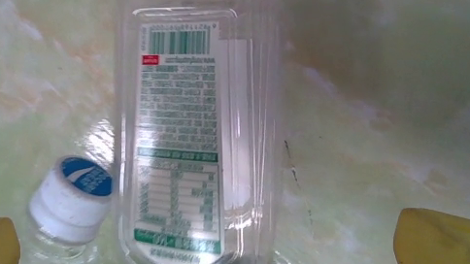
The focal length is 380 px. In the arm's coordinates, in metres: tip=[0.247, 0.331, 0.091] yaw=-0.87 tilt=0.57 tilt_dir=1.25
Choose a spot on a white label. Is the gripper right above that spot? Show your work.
White label: at (195, 151)
Spot straight below the gripper: (226, 209)
Error right in the picture ≈ -0.009 m
Error up in the picture ≈ 0.018 m
Picture right, in the arm's axes = (cos(yaw), sin(yaw)) = (cos(-0.87), sin(-0.87)) = (0.645, -0.764)
Picture up, in the arm's axes = (-sin(yaw), cos(yaw)) = (0.764, 0.645)
Move = error right × picture right + error up × picture up = -0.009 × (0.645, -0.764) + 0.018 × (0.764, 0.645) = (0.008, 0.018) m
Goal = tip + move = (0.247, 0.331) + (0.008, 0.018) = (0.255, 0.349) m
Distance to move = √(0.008² + 0.018²) = 0.01970 m
Lined up (within 0.02 m)? 0.01970 < 0.02, so yes
